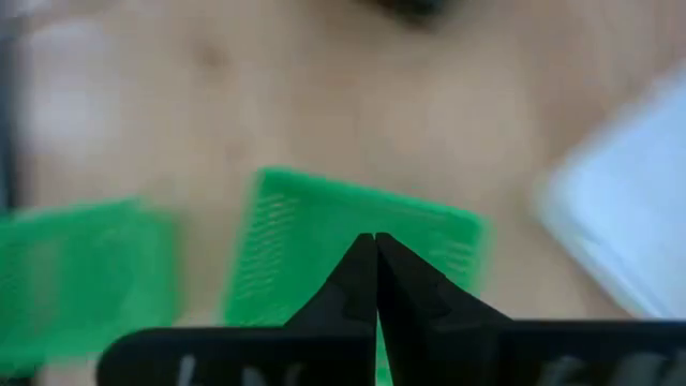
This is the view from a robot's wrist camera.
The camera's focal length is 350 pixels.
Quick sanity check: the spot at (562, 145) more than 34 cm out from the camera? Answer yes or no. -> No.
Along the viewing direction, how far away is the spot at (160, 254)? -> 29.4 cm.
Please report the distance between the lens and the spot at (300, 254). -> 25.8 cm.
